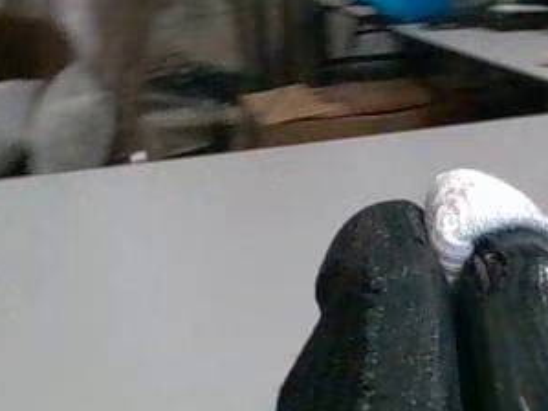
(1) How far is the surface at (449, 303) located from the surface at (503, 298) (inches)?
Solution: I get 0.2 in.
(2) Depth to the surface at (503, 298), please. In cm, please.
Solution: Roughly 7.1 cm.
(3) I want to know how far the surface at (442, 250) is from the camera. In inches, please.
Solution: Around 3.2 in.
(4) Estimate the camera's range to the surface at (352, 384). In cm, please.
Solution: Depth: 6.3 cm.
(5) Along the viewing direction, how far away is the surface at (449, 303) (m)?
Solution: About 0.074 m.
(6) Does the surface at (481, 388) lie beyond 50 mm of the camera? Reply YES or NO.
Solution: YES.
